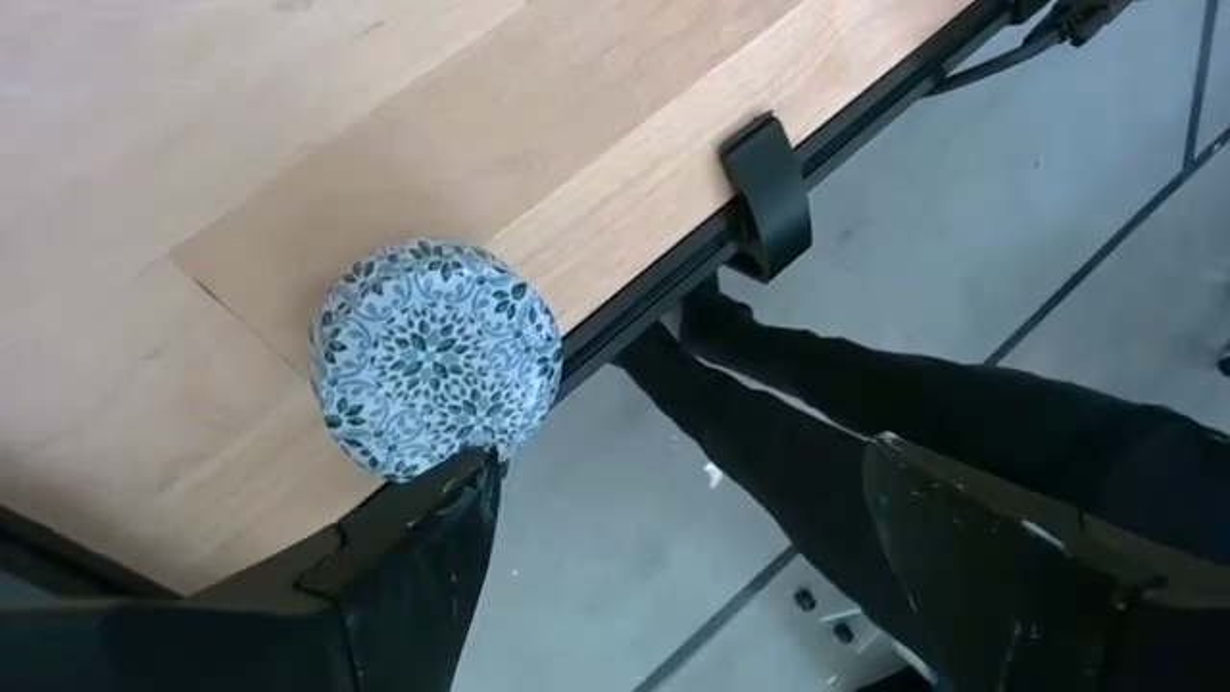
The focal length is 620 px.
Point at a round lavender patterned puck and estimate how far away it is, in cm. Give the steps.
Pixel: (437, 348)
Edge pixels: (314, 380), (557, 331)
Size in the image = √((557 − 314)² + (380 − 331)²) = 248 px
Actual size ≈ 5.9 cm
Distance from the camera = focal length × actual size / size in the image = 620 × 5.9 / 248 = 14.8 cm
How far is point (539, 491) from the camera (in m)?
1.173
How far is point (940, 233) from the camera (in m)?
1.594
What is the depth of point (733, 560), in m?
1.588
